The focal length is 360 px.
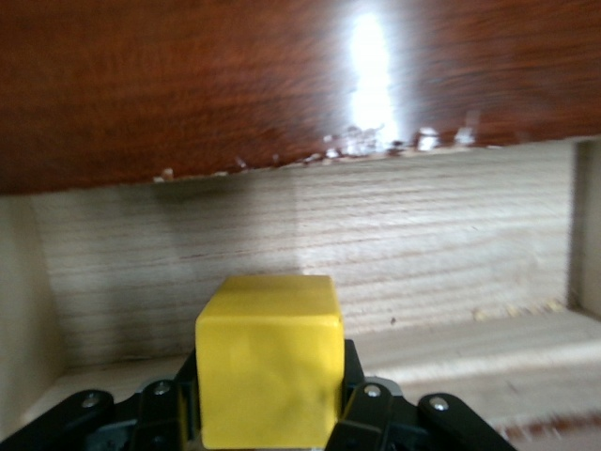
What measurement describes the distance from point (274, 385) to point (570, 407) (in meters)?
0.131

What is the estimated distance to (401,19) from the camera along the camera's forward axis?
10.4cm

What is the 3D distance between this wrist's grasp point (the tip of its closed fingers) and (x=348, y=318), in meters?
0.059

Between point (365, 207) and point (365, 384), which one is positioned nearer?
point (365, 384)

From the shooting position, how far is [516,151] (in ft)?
0.660

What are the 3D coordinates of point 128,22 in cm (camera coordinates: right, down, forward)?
(-4.8, -5.6, 9.8)

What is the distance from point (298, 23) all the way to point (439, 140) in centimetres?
5.4

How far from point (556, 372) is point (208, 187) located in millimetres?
196

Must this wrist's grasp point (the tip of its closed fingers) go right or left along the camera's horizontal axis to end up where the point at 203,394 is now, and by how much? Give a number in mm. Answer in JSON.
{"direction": "left", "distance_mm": 23}

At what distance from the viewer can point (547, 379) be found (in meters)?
0.172

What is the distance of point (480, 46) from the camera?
107 mm

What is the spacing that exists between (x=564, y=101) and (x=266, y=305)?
0.388 ft

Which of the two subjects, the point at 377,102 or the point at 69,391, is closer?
the point at 377,102

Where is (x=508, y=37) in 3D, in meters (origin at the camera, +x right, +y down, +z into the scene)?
(0.061, -0.056, 0.107)

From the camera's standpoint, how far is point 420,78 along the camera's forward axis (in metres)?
0.107

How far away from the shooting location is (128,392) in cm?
17.8

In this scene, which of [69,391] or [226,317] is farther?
[69,391]

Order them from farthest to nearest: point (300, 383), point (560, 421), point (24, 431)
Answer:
point (560, 421), point (300, 383), point (24, 431)

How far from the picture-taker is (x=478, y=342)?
0.193m

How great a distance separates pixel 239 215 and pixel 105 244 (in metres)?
0.073

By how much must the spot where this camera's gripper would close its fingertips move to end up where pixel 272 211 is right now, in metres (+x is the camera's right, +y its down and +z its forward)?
(-0.005, -0.068, 0.032)

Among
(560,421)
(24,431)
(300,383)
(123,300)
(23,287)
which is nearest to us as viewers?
(24,431)

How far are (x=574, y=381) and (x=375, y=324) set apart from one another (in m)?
0.096

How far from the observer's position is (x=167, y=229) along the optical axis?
0.193 meters

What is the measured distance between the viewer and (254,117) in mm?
104

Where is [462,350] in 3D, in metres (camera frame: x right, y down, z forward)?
(0.083, 0.064, 0.187)

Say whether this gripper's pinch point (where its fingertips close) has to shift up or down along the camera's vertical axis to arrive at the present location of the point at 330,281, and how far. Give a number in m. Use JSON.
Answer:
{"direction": "up", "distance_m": 0.035}
